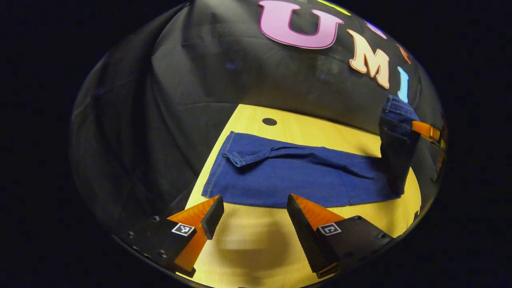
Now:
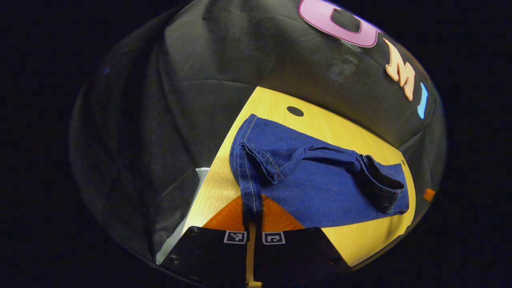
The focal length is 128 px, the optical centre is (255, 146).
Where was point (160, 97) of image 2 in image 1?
[160, 121]
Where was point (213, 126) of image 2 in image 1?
[209, 142]
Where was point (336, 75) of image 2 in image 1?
[302, 82]
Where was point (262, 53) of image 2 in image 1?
[236, 76]
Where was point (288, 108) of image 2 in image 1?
[263, 120]
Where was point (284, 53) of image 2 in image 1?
[254, 72]
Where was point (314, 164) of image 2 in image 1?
[279, 160]
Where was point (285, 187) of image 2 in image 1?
[253, 179]
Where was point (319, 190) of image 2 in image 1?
[283, 181]
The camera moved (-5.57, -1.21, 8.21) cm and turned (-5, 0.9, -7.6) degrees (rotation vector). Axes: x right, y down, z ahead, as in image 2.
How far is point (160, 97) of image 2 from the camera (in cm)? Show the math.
Match in image 1: (160, 121)
Lens distortion: too large to triangulate
Depth by eye ≈ 35.7 cm
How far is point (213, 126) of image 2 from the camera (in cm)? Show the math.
Match in image 1: (209, 142)
Lens distortion: small
Corrected for the turn = (209, 142) rotated by (5, -0.9, 7.6) degrees = (208, 124)
Shift in x = 208 − 213 = -5 px, too small to triangulate
Depth by eye ≈ 55.9 cm
